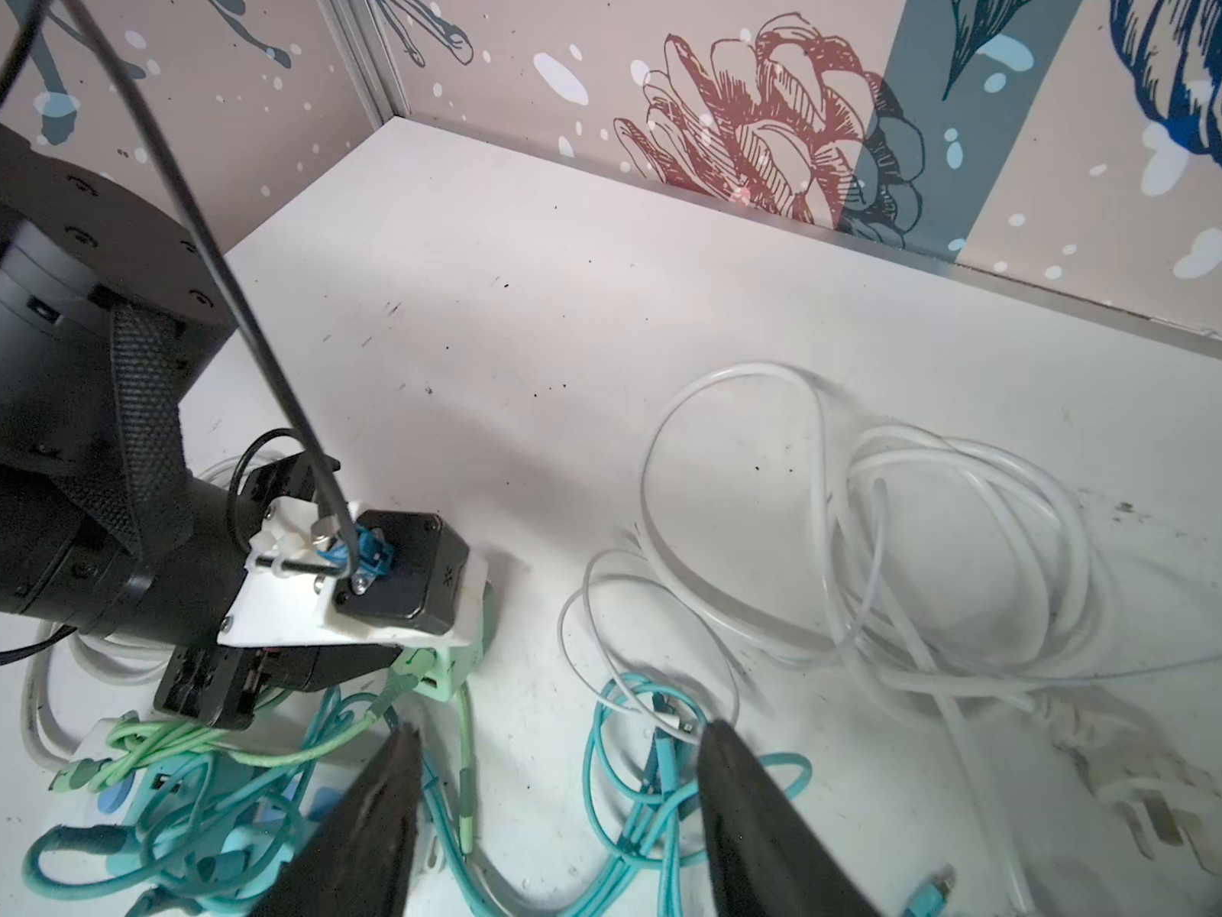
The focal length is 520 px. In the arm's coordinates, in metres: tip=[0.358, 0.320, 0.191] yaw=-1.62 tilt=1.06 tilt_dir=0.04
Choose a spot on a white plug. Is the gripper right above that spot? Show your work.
White plug: pixel (1142, 802)
Spot straight below the gripper: (613, 785)
Gap right in the picture ≈ 0.201 m
Gap up in the picture ≈ -0.009 m
Picture right, in the arm's axes = (cos(yaw), sin(yaw)) = (cos(-1.62), sin(-1.62)) = (-0.049, -0.999)
Picture up, in the arm's axes = (-sin(yaw), cos(yaw)) = (0.999, -0.049)
Move = gap right × picture right + gap up × picture up = 0.201 × (-0.049, -0.999) + (-0.009) × (0.999, -0.049) = (-0.019, -0.200) m
Goal = tip + move = (0.358, 0.320) + (-0.019, -0.200) = (0.339, 0.120) m
Length of the move = √((-0.019)² + (-0.200)²) = 0.201 m
Lined up (within 0.02 m)? 0.201 ≥ 0.02, so no
